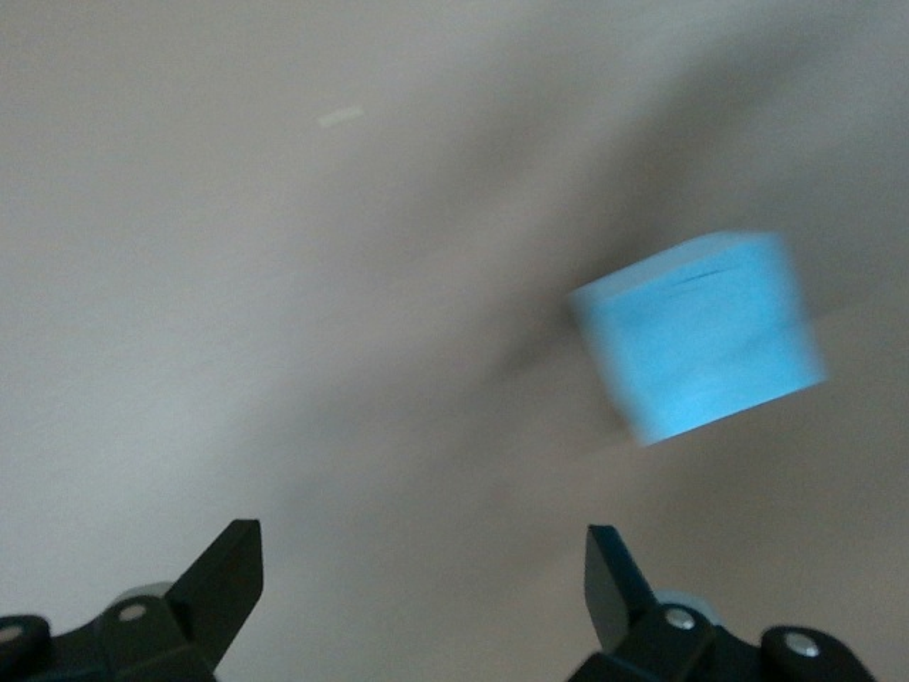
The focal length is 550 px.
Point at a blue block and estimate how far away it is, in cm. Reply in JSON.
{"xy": [699, 334], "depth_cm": 20.2}
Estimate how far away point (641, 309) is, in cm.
20.4
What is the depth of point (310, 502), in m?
0.289
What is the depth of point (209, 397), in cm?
28.2
